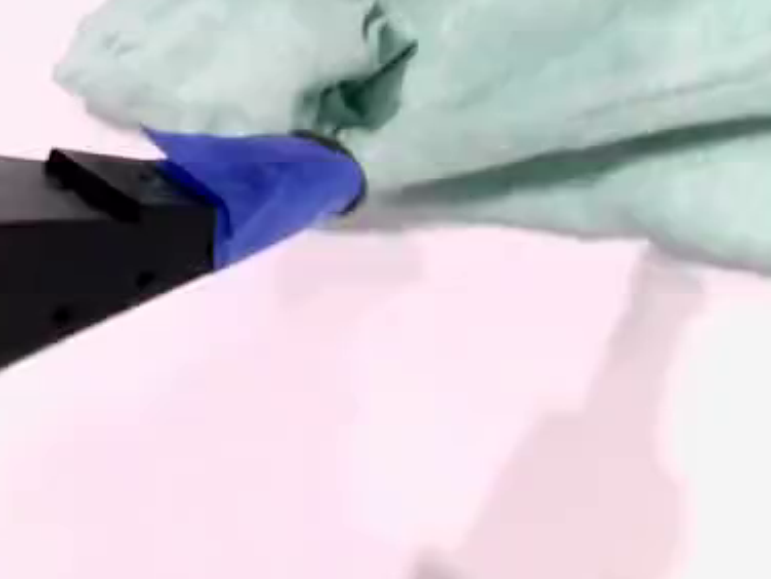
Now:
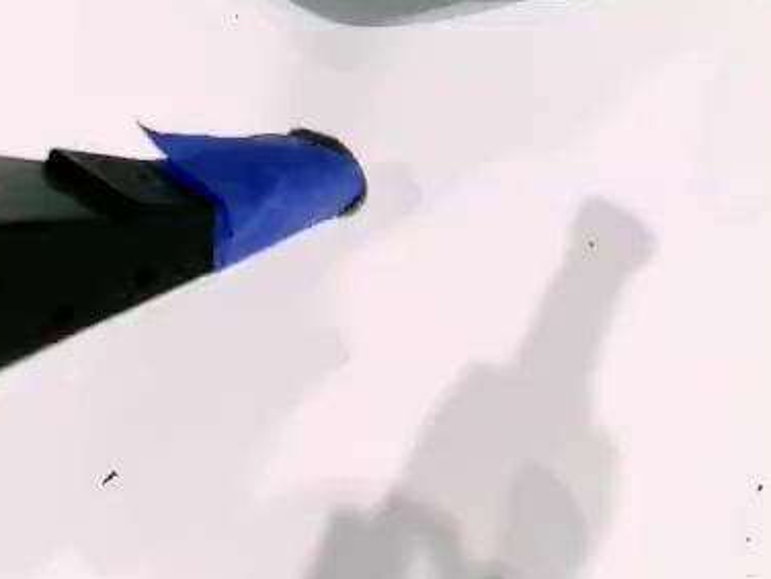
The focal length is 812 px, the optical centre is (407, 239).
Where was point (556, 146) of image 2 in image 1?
[517, 311]
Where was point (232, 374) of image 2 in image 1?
[265, 526]
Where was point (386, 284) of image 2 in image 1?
[388, 439]
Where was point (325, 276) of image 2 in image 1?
[333, 433]
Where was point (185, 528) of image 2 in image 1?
out of view
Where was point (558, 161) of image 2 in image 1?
[520, 324]
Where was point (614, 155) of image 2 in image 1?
[567, 318]
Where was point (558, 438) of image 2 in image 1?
[558, 573]
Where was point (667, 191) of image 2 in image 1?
[617, 351]
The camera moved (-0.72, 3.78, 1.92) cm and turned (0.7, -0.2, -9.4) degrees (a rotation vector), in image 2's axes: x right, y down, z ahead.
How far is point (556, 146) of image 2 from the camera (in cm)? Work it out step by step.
Match in image 1: (517, 311)
Lens distortion: small
Without the rotation = (517, 311) rotated by (-0.7, 0.2, 9.4) degrees = (506, 338)
Shift in y = 338 - 146 = 192 px
Pixels from centre = 338 - 239 = 99 px
Depth = (focal length × move down - pixels from centre × move ahead) / shift = (812 × 3.78 - 99 × 1.92) / 192 = (3069.36 - 190.08) / 192 = 2879.28 / 192 = 15.0 cm
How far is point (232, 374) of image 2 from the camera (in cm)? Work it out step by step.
Match in image 1: (265, 526)
Lens distortion: small
Without the rotation = (265, 526) rotated by (-0.7, 0.2, 9.4) degrees = (221, 510)
Shift in y = 510 - 374 = 136 px
Pixels from centre = 510 - 239 = 271 px
Depth = (focal length × move down - pixels from centre × move ahead) / shift = (812 × 3.78 - 271 × 1.92) / 136 = (3069.36 - 520.32) / 136 = 2549.04 / 136 = 18.7 cm
